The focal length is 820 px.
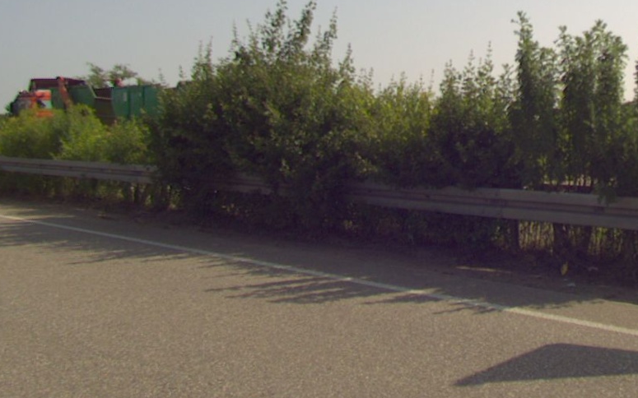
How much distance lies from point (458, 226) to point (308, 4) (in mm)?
4695

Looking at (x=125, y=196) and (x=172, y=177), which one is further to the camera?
(x=125, y=196)

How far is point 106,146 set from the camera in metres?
15.5

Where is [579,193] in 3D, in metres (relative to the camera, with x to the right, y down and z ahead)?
(2.58, -0.03, 7.93)

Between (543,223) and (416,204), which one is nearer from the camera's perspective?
(543,223)

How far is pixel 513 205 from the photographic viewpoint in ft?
27.4

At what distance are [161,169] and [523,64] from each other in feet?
21.4

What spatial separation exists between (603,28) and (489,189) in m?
2.00

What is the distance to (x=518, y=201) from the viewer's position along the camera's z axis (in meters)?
8.18

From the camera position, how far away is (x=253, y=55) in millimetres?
11753

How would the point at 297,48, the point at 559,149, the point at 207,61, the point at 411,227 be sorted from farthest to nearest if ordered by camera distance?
1. the point at 207,61
2. the point at 297,48
3. the point at 411,227
4. the point at 559,149

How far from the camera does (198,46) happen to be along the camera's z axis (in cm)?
1391

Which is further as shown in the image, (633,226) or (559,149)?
(559,149)

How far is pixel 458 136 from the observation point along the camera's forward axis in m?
8.75

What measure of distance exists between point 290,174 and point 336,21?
11.0ft

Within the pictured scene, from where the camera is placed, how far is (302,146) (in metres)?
10.2

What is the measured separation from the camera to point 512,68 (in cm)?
807

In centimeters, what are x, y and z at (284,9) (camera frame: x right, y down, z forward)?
(-51, -273, 1225)

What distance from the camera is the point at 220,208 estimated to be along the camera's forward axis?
1239 centimetres

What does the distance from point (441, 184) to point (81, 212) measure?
869 centimetres

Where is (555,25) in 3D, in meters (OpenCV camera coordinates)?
(2.35, -1.68, 7.88)

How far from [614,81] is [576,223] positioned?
1.38m

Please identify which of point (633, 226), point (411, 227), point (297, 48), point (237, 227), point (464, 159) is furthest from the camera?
point (237, 227)
